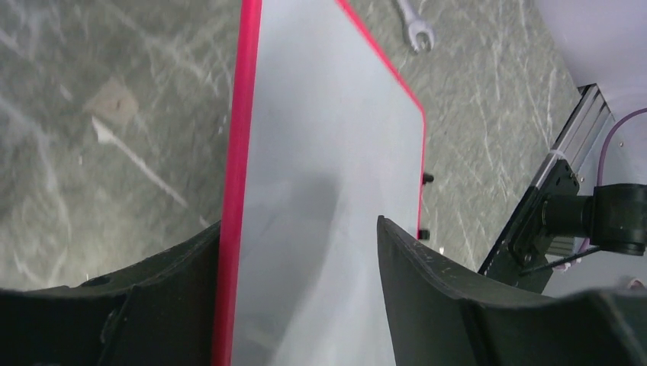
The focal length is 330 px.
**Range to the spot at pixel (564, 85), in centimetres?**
56.4

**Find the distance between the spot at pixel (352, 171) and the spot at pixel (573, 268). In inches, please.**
22.6

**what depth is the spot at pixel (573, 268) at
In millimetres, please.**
556

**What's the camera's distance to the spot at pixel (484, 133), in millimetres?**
466

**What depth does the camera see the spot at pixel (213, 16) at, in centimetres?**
30.1

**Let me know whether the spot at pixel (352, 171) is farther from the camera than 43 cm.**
no

